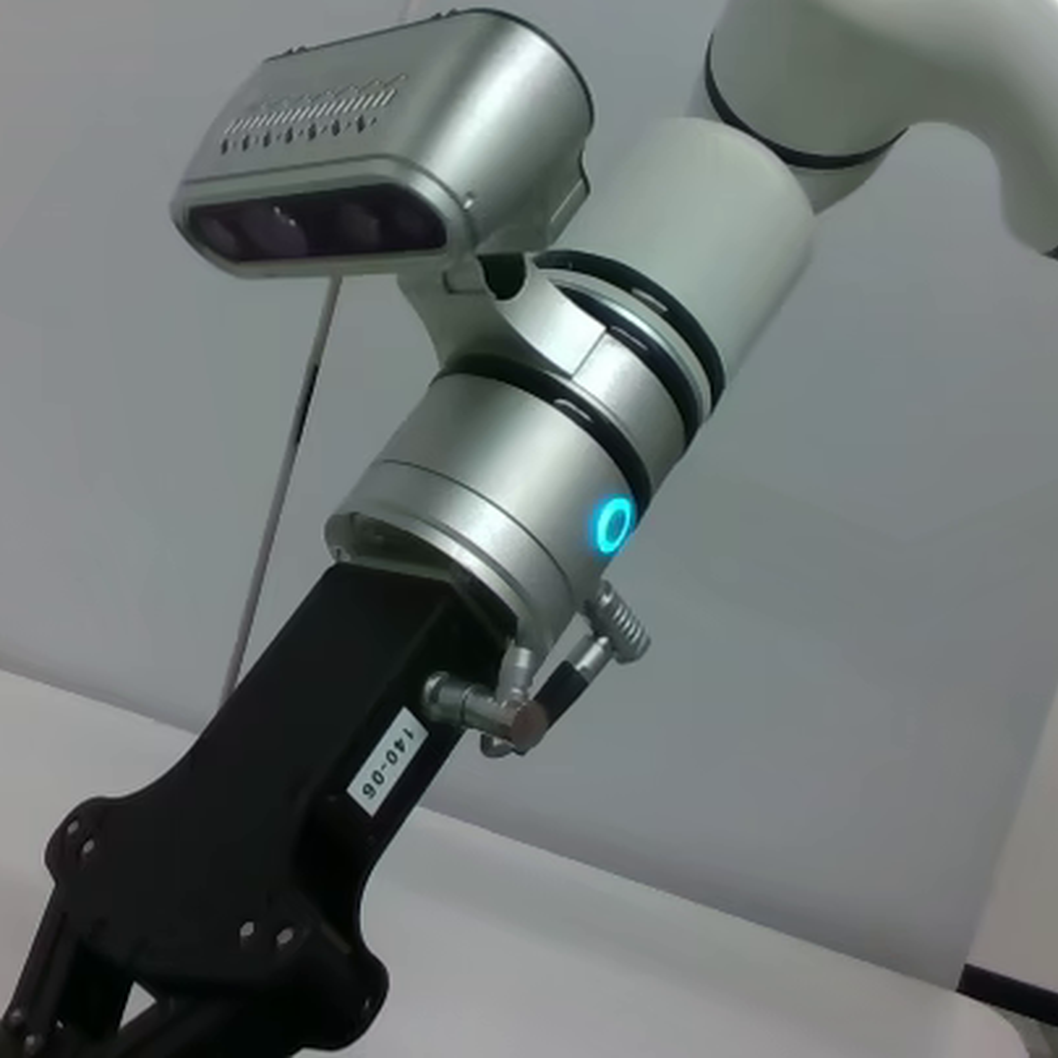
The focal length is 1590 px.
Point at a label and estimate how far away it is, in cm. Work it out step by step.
Pixel: (385, 764)
Edge pixels: (359, 803), (417, 719)
Size in pixels = √((417 - 359)² + (803 - 719)²) = 102 px
Real size ≈ 2.4 cm
Depth = focal length × real size / size in pixels = 1590 × 2.4 / 102 = 37.4 cm
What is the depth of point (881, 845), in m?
0.778
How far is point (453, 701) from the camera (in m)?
0.367
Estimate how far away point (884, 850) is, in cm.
77.8
